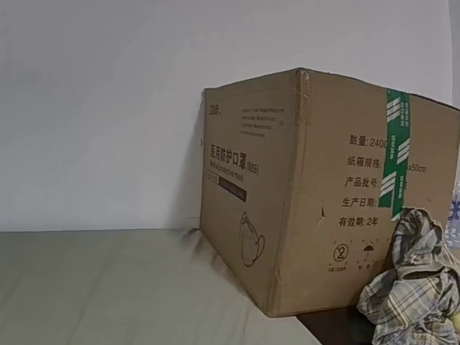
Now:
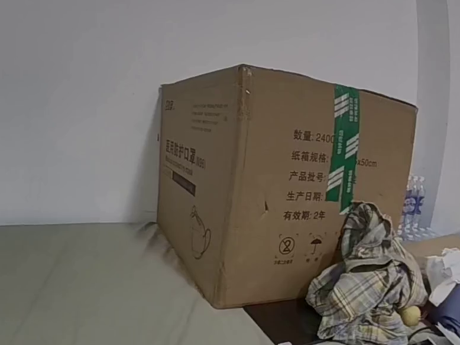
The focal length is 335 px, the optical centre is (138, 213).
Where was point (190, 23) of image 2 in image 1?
[232, 26]
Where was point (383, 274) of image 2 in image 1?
[435, 281]
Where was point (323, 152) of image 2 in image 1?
[376, 157]
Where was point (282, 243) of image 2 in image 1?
[336, 250]
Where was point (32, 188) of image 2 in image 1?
[74, 194]
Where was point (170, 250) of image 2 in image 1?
[217, 257]
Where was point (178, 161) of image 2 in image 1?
[225, 166]
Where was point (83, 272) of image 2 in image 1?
[131, 279]
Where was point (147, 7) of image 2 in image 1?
[188, 10]
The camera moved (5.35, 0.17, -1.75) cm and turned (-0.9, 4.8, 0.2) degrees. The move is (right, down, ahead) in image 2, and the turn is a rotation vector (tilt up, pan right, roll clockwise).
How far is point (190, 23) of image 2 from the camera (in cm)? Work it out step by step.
Match in image 1: (232, 26)
Lens distortion: too large to triangulate
Estimated depth ≈ 105.9 cm
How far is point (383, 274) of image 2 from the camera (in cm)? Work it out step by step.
Match in image 1: (435, 281)
Lens distortion: too large to triangulate
Estimated depth ≈ 54.2 cm
